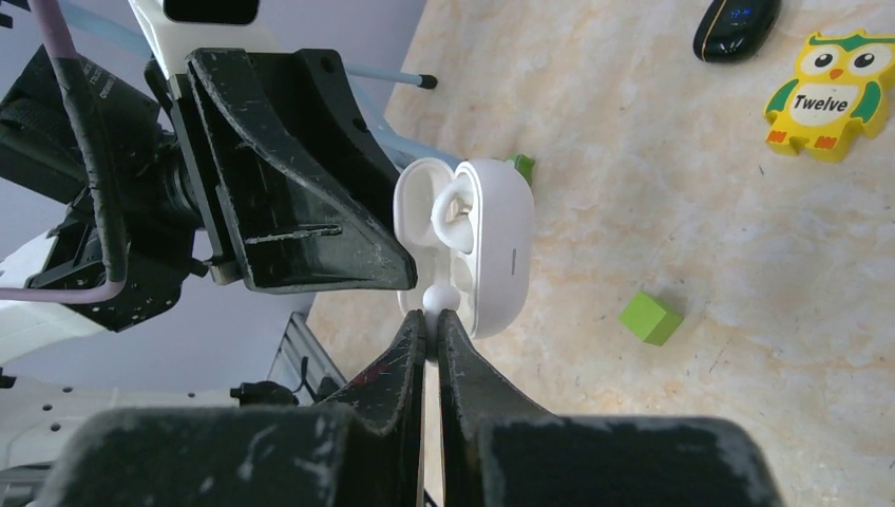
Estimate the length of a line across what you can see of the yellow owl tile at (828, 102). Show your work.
Real size ≈ 7.0 cm
Opposite edges: (819, 158), (839, 37)
Apparent size = √((839 − 819)² + (158 − 37)²) = 123 px
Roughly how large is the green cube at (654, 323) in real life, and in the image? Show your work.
Real size ≈ 3.3 cm
Opposite edges: (629, 304), (670, 335)
Apparent size = √((670 − 629)² + (335 − 304)²) = 51 px
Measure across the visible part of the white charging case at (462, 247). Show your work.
Real size ≈ 4.5 cm
Opposite edges: (406, 247), (531, 249)
Apparent size = √((531 − 406)² + (249 − 247)²) = 125 px
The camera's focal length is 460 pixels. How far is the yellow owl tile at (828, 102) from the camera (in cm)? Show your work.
Depth = focal length × real size / apparent size = 460 × 7.0 / 123 = 26.2 cm
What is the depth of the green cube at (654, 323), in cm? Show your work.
Depth = focal length × real size / apparent size = 460 × 3.3 / 51 = 29.8 cm
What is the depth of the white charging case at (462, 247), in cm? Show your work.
Depth = focal length × real size / apparent size = 460 × 4.5 / 125 = 16.6 cm
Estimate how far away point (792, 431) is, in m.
0.244
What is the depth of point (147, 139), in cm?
23.4
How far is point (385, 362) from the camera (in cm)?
9.9
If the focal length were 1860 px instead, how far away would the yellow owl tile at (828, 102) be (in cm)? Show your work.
Depth = focal length × real size / apparent size = 1860 × 7.0 / 123 = 105.9 cm
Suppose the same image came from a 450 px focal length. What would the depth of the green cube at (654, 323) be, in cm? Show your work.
Depth = focal length × real size / apparent size = 450 × 3.3 / 51 = 29.1 cm
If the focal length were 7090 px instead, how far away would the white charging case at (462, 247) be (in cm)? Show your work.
Depth = focal length × real size / apparent size = 7090 × 4.5 / 125 = 255.2 cm
